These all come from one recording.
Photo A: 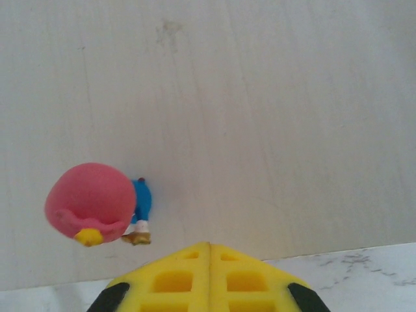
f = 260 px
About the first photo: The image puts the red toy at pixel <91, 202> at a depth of 8.3 cm.
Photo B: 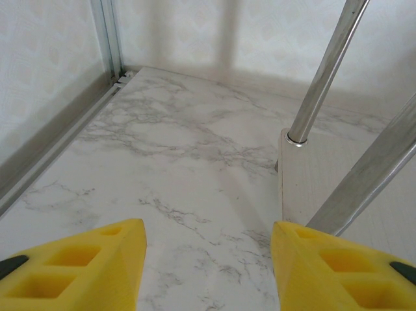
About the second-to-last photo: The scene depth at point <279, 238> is 10.2 cm.
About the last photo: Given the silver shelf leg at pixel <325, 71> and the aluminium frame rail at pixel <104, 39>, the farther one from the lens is the aluminium frame rail.
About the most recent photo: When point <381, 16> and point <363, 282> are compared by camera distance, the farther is point <381, 16>.
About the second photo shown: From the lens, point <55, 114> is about 45.6 cm away.
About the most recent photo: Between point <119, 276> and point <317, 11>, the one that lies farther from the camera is point <317, 11>.
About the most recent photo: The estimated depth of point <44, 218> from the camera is 30.6 cm.
